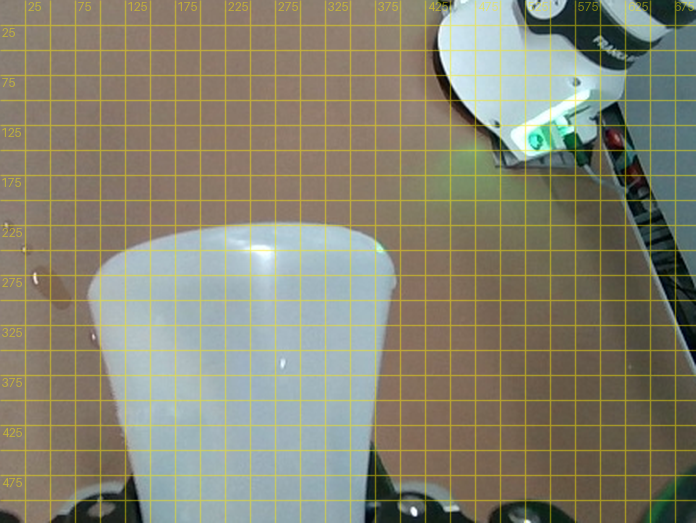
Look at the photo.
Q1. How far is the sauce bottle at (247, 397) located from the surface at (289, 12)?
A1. It comes to 43.8 centimetres.

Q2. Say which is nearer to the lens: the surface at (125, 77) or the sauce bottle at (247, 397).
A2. Should be the sauce bottle at (247, 397).

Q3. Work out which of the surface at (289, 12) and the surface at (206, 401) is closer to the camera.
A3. Going with the surface at (206, 401).

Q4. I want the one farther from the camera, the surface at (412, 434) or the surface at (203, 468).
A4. The surface at (412, 434).

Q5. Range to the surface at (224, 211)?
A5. The depth is 39.7 centimetres.

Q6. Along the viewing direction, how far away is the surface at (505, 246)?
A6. 56.1 centimetres from the camera.

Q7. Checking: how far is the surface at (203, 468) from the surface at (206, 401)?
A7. Roughly 1.3 centimetres.

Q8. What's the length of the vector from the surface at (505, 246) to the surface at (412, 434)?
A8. Roughly 20.6 centimetres.

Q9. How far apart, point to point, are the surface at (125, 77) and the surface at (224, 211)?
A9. My estimate is 10.7 centimetres.

